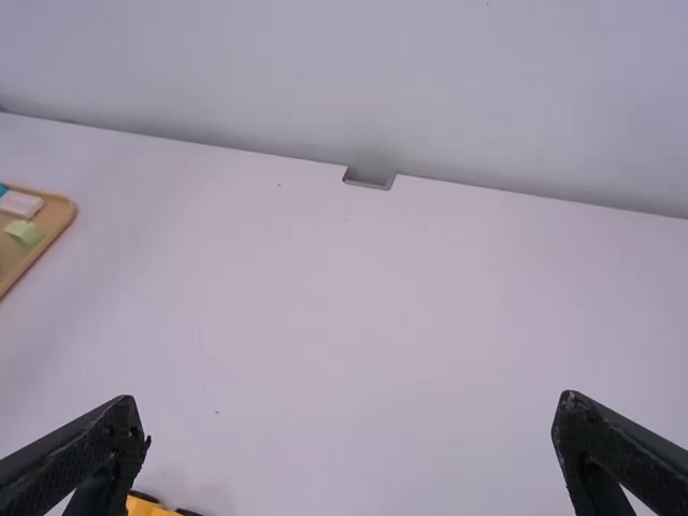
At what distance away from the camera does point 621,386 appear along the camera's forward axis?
0.351 m

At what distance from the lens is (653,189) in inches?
17.98

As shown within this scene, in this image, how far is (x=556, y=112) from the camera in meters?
0.429

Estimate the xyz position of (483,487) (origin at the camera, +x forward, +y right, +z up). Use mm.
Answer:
(322, 106, -173)

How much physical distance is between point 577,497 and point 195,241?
48.9 centimetres

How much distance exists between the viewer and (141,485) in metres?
0.353

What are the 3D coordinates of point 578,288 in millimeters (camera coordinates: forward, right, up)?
(410, 229, -25)

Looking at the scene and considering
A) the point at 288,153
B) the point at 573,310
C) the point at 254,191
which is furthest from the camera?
the point at 288,153

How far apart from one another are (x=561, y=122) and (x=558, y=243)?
0.126 metres

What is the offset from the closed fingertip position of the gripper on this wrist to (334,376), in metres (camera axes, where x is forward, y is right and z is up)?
(0.294, -0.010, -0.070)

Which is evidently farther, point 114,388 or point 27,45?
point 27,45

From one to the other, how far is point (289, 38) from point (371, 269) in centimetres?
27.5

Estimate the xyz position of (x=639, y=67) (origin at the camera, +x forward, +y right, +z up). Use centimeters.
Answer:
(37.1, 26.2, 17.5)

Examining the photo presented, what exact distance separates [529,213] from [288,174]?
0.301 meters

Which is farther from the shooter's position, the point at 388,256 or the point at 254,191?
the point at 254,191

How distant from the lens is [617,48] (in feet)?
1.202

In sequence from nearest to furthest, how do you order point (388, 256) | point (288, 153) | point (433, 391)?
point (433, 391)
point (388, 256)
point (288, 153)

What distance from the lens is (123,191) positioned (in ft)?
1.909

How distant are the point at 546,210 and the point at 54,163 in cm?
70.1

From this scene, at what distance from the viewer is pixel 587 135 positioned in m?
0.436

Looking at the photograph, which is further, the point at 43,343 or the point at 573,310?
the point at 43,343

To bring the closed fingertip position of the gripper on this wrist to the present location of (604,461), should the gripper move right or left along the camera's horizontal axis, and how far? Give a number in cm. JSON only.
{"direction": "right", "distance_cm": 4.7}

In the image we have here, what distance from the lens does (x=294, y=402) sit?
14.92 inches

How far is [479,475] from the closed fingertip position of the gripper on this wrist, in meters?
0.286

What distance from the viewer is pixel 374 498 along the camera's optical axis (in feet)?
1.071

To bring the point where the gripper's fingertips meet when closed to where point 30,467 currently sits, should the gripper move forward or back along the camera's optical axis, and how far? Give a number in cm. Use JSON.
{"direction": "back", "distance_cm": 3.1}

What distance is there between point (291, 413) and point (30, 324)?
1.069 feet
